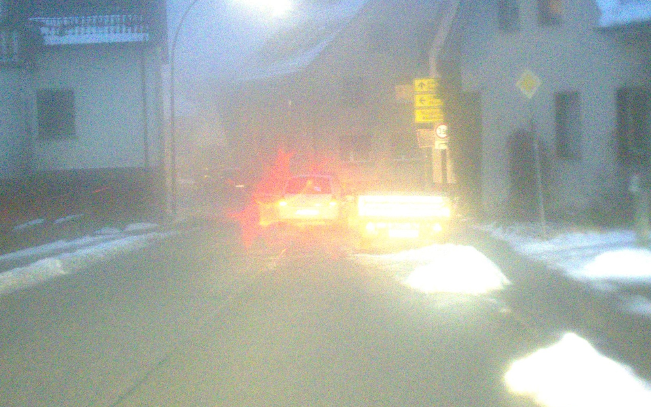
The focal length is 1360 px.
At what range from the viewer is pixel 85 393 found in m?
9.28

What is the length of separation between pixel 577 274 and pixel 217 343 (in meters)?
7.17

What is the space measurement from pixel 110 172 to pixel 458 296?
19.8m

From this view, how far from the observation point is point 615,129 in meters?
28.5

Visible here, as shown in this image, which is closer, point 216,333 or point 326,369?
point 326,369

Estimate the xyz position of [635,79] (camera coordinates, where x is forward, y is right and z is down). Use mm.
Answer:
(27511, 6288, -2494)

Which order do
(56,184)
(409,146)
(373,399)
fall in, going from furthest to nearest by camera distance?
(409,146) > (56,184) > (373,399)

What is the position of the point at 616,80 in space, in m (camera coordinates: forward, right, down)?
(28.36, 6.08, -2.56)

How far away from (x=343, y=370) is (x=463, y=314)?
4.17 meters

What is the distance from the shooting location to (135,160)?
35.1m

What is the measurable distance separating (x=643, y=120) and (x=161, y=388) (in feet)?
66.5

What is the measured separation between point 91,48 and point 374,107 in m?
15.4

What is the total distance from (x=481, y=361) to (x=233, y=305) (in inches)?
180

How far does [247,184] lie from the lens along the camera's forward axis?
7503cm

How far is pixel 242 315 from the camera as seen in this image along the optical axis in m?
14.1

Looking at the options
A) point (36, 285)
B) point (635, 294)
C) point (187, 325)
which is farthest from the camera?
point (36, 285)

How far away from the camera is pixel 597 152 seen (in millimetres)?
29156

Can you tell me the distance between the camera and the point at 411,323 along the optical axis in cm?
1317

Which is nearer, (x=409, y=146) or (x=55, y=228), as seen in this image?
(x=55, y=228)

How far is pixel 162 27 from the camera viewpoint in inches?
1364

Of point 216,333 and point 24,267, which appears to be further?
point 24,267

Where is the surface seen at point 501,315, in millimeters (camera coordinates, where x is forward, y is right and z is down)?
(14249, 1845, 1162)

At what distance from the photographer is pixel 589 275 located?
17.3m
